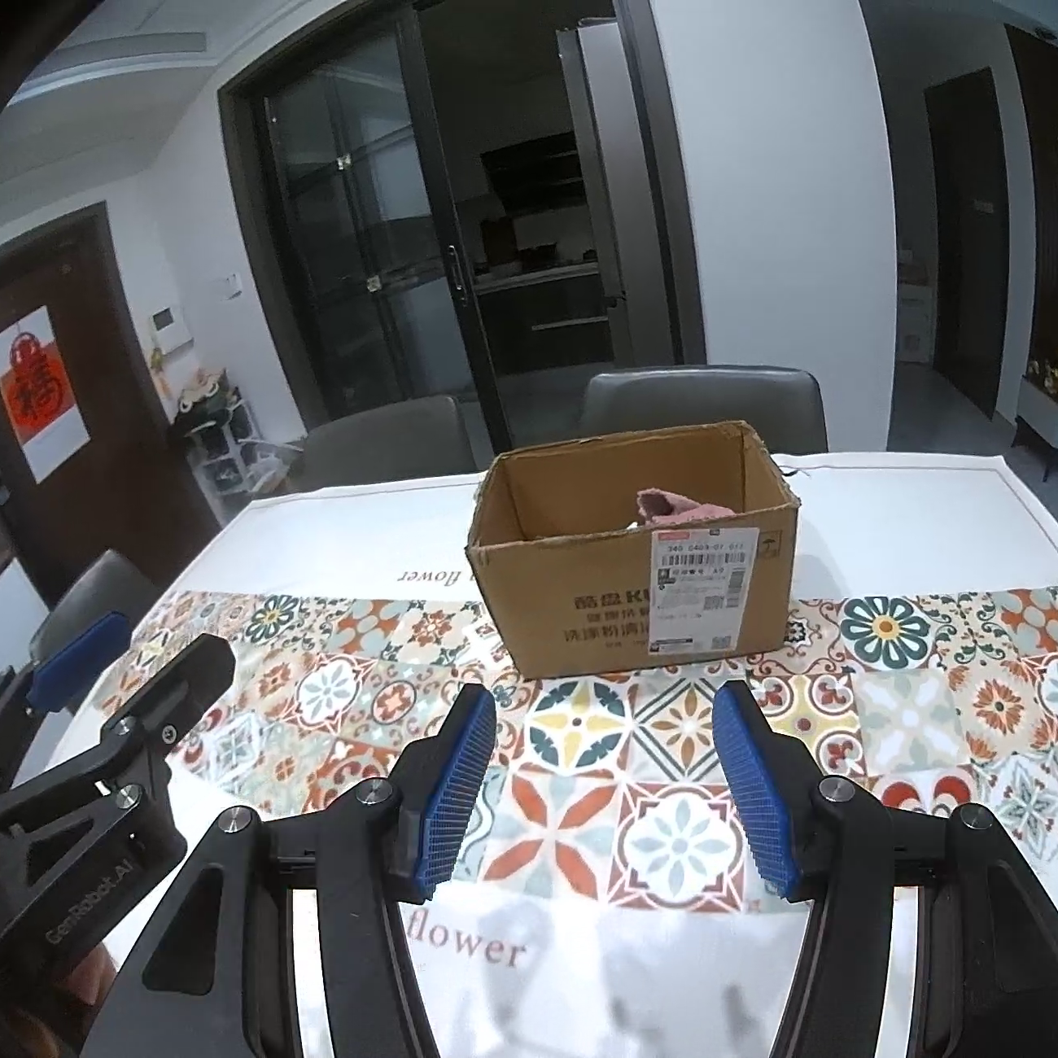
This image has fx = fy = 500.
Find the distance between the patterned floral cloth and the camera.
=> 312 mm
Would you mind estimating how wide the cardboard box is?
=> 225 mm
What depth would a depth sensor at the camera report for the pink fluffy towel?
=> 408 mm
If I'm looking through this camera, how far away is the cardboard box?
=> 355 mm
